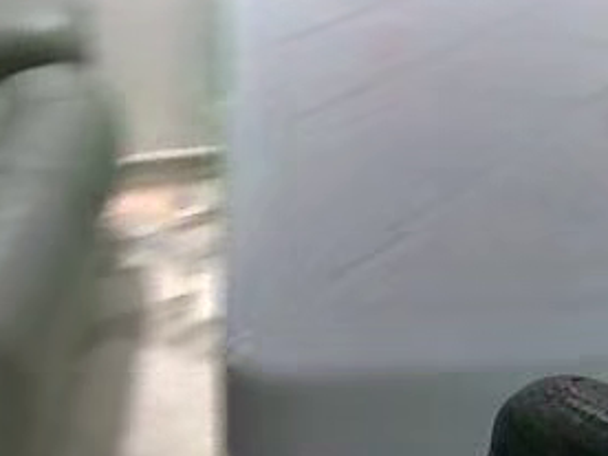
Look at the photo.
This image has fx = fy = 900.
> How far from the camera would you say the point at <333, 443> is? (in millimetres) Leave out the unit.
253
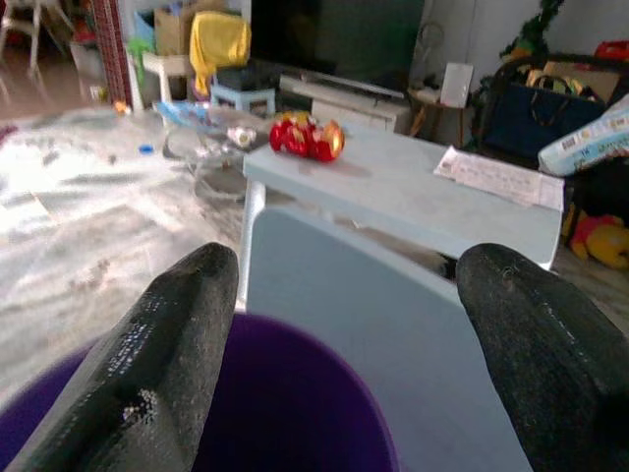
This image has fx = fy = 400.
> How far from the camera would you say the point at <196, 428> is? (in millimetres) Leave out the unit.
68
